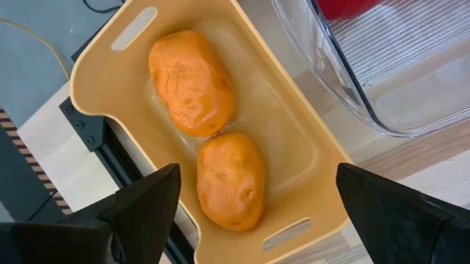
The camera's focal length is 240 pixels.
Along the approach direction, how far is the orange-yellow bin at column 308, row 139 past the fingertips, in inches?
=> ~4.5 in
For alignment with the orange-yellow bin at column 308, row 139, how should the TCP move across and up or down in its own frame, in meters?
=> 0.057 m right; 0.027 m down
